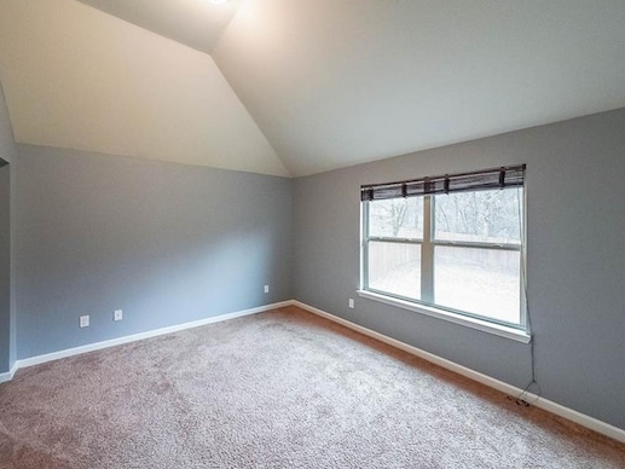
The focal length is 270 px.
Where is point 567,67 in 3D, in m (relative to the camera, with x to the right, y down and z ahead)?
(1.55, -1.03, 1.80)

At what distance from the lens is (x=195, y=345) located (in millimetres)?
2962

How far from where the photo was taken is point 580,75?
1807 mm

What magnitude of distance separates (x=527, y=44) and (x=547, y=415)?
2.52 m

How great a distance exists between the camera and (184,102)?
2829 millimetres

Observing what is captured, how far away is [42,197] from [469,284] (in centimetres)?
425

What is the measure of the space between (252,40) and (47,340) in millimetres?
3474

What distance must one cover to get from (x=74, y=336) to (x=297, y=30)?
11.9 ft

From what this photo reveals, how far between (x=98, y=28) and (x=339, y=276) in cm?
349

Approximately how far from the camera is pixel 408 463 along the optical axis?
1575mm

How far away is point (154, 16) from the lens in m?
2.05

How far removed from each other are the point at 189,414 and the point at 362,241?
2.57 m

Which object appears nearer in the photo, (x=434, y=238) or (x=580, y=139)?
(x=580, y=139)

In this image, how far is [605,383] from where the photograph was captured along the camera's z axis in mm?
1937

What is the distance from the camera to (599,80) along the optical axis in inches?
70.9

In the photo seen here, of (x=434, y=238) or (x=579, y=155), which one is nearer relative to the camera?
(x=579, y=155)

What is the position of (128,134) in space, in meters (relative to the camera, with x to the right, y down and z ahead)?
(-2.00, -1.08, 2.82)

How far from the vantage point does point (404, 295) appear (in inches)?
126

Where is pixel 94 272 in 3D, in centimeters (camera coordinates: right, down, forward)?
(-240, 42, 282)

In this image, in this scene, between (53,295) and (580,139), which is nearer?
(580,139)

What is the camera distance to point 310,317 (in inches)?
158

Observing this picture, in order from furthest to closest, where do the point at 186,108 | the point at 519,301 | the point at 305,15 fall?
the point at 186,108, the point at 519,301, the point at 305,15

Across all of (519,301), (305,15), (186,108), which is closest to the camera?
(305,15)
